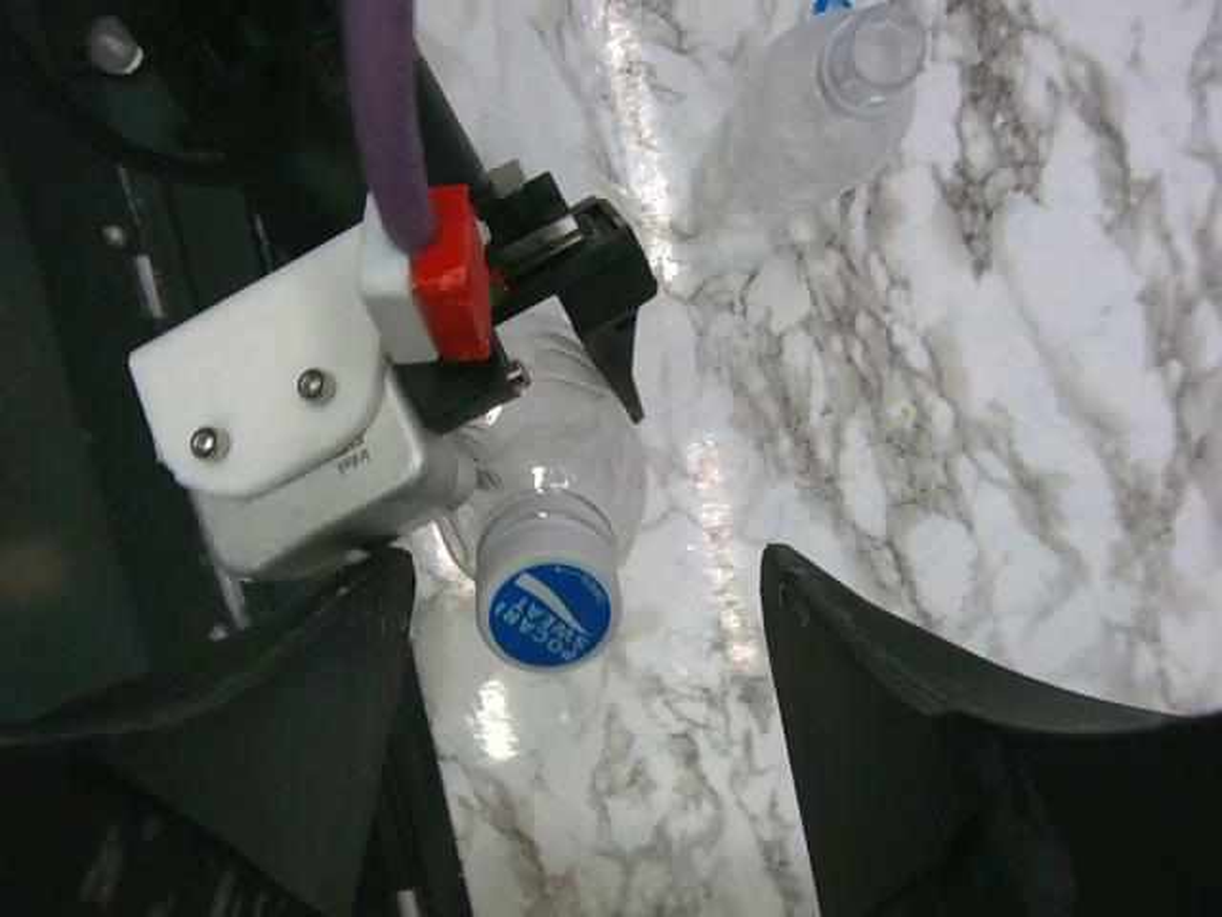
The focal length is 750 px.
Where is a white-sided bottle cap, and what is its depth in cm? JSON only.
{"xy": [545, 572], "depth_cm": 14.6}
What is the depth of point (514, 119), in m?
0.425
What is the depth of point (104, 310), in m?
0.430
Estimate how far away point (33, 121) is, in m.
0.416
